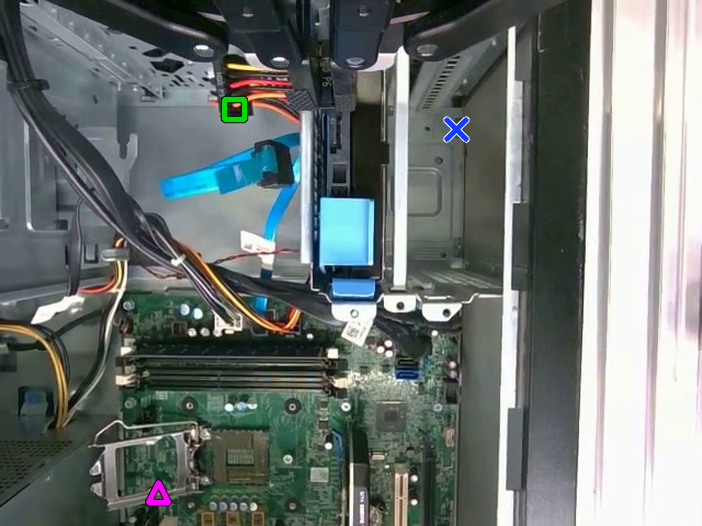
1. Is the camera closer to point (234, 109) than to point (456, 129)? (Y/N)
Y
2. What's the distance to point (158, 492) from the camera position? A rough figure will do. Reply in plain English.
Roughly 307mm from the viewpoint.
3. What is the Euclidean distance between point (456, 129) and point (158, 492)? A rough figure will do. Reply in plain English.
roughly 339mm
